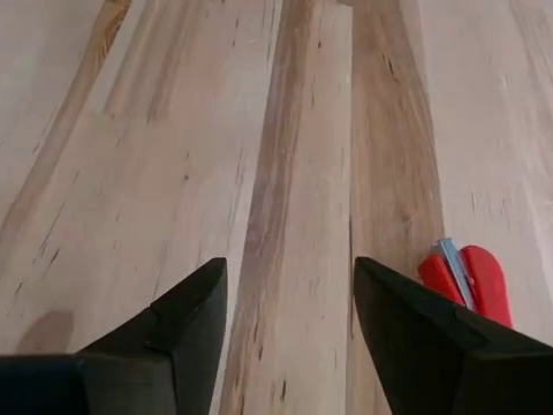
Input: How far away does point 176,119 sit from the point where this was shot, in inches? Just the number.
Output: 7.1
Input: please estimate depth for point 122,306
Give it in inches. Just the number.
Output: 5.4
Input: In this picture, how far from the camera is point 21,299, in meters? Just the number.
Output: 0.134
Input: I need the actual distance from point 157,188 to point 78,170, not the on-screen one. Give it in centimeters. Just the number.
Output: 3.6
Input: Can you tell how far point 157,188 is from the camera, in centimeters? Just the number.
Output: 16.2
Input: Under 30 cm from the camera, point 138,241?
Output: Yep.
